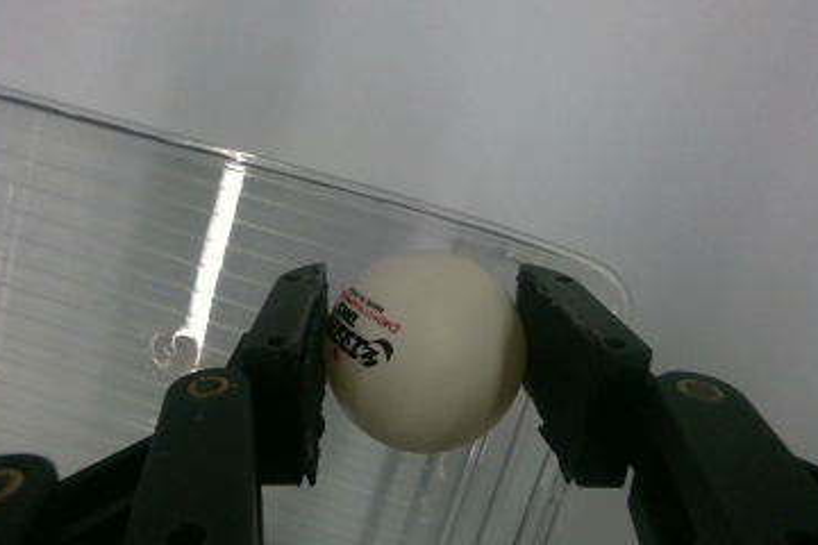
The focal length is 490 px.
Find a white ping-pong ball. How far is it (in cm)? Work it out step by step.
Location: (421, 350)
Endpoints: (426, 250), (426, 453)
Apparent size = 453 - 250 = 203 px
Actual size: about 3.4 cm
Depth = focal length * actual size / apparent size = 490 * 3.4 / 203 = 8.2 cm
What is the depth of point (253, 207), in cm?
18.8
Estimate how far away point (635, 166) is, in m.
0.17
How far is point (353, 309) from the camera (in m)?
0.08
